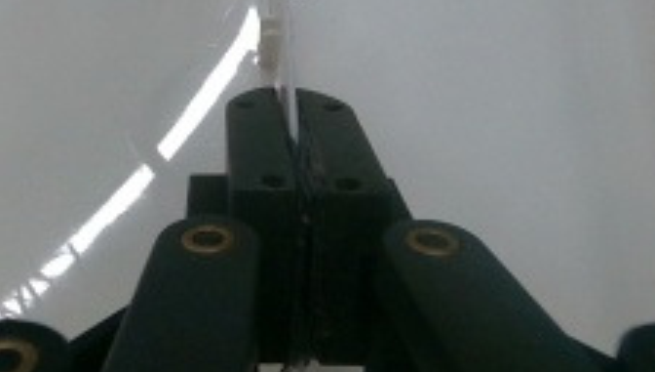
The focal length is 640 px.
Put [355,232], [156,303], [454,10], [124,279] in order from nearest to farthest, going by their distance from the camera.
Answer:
[156,303] → [355,232] → [124,279] → [454,10]

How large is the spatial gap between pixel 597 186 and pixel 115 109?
0.14 metres

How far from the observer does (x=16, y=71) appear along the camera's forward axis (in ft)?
0.58

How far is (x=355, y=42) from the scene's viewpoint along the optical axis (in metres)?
0.19

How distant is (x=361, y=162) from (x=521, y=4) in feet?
0.40

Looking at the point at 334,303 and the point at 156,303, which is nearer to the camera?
the point at 156,303

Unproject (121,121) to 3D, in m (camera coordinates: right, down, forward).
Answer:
(-0.060, -0.019, 0.178)

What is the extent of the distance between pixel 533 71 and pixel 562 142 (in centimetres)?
2.2

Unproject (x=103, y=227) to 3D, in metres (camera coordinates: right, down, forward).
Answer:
(-0.062, 0.012, 0.171)

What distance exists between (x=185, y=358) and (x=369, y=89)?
135 mm

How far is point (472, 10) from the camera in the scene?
0.636ft

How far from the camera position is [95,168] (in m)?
0.17

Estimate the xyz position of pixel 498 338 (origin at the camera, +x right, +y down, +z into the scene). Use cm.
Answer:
(1.7, 1.5, 6.8)

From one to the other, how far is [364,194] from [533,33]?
12.7cm

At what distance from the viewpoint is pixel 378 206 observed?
0.09 metres

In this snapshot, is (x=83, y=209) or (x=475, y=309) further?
(x=83, y=209)

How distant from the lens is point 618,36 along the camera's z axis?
0.20m

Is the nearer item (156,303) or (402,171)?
(156,303)

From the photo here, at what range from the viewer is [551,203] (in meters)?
0.18

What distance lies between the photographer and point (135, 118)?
178 mm

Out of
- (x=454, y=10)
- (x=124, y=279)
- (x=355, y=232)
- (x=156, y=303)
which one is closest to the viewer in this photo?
(x=156, y=303)

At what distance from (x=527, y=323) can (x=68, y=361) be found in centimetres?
4.7

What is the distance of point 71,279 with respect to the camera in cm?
16.7
